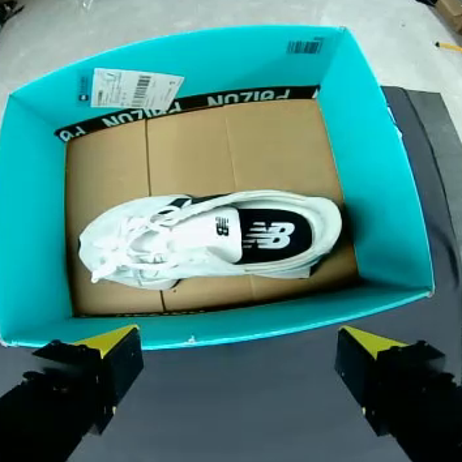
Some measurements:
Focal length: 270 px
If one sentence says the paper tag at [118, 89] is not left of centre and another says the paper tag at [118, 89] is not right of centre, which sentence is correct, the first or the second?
The second
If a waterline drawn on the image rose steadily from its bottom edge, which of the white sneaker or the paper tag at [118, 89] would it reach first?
The white sneaker
